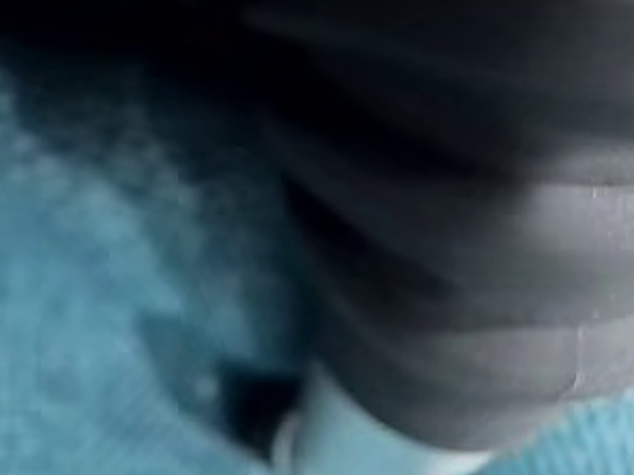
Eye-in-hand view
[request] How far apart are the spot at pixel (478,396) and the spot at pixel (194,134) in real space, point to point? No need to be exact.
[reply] 0.05 m.
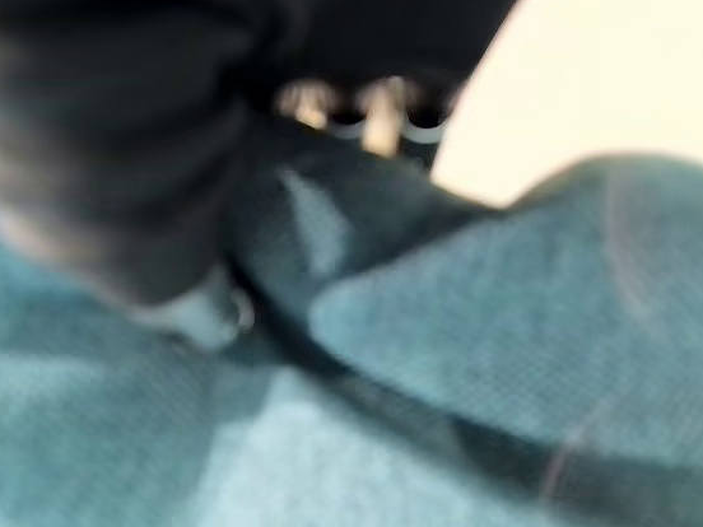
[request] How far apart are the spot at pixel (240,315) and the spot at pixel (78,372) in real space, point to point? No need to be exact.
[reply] 0.05 m.
